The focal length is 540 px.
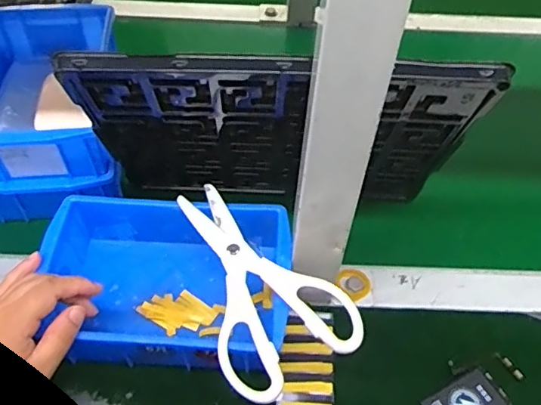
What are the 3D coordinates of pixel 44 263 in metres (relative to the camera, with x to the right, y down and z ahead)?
(-0.182, 0.049, 0.433)

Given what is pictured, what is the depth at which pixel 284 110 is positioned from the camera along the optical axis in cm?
40.0

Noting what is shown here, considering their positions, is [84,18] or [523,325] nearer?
[523,325]

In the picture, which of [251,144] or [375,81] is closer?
[375,81]

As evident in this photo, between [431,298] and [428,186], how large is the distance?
5.15 inches

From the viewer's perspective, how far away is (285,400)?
428mm

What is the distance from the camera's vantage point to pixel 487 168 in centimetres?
59.0

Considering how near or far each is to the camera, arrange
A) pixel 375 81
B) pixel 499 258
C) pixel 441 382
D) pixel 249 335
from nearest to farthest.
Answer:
pixel 375 81 < pixel 249 335 < pixel 441 382 < pixel 499 258

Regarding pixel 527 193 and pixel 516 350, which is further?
pixel 527 193

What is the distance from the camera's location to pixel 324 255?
0.423 metres

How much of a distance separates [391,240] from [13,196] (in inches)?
14.21

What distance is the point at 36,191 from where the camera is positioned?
49.6cm

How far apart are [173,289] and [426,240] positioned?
25.0cm

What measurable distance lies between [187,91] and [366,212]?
24.3 cm

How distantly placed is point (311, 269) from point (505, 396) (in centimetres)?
18.7

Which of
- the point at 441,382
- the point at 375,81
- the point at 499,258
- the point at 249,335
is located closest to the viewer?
the point at 375,81

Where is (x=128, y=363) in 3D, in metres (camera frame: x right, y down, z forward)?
(-0.117, 0.133, 0.443)

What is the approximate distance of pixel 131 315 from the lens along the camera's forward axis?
0.467 metres

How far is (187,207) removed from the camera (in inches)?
18.22

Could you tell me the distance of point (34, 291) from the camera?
377 millimetres

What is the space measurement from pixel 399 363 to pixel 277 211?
0.162m

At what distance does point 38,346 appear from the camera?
0.374 meters

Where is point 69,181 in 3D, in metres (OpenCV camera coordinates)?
(-0.185, -0.019, 0.495)
